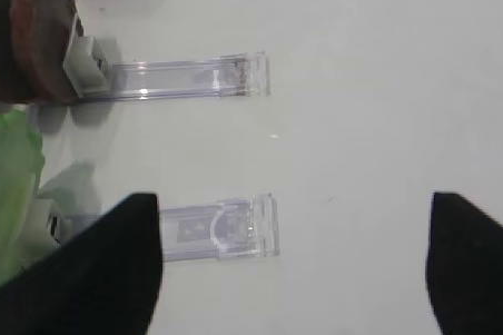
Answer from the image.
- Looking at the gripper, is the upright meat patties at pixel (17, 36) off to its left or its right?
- The upright meat patties at pixel (17, 36)? left.
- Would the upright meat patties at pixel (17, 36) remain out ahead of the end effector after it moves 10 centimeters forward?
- yes
